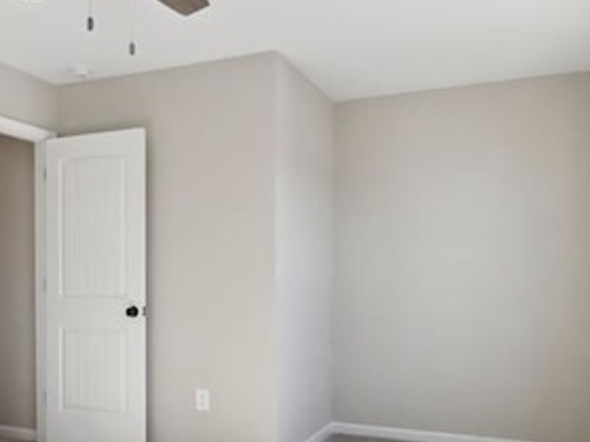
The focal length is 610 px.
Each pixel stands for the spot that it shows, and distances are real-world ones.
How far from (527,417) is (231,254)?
2385 mm

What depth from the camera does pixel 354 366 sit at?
4.79m

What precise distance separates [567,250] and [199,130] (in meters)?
2.63

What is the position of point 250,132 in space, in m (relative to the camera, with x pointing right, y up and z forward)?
(-0.30, 0.54, 3.91)

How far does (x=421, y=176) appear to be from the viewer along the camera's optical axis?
188 inches

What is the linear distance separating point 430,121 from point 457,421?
222cm

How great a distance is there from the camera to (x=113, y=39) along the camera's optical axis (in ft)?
11.9

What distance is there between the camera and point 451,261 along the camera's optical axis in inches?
183

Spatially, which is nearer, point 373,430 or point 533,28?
point 533,28

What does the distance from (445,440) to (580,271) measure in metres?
1.51

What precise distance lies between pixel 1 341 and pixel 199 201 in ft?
6.54

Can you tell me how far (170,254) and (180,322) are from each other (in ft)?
1.50

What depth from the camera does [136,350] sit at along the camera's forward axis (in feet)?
13.0

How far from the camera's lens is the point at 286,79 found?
4060 mm

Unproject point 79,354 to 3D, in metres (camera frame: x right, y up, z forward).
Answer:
(-1.52, -0.94, 4.10)

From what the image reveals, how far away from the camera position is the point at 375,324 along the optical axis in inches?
188

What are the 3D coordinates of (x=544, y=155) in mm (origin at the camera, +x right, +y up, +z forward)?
(1688, 422, 4508)

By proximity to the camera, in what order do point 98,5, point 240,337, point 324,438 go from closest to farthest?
point 98,5
point 240,337
point 324,438

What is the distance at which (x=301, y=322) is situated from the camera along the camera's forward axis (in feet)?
13.8

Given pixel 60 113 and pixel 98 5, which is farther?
pixel 60 113

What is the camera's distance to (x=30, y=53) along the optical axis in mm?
3795

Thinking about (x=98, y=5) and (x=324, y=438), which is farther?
(x=324, y=438)

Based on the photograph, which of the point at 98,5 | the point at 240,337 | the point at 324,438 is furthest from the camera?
the point at 324,438
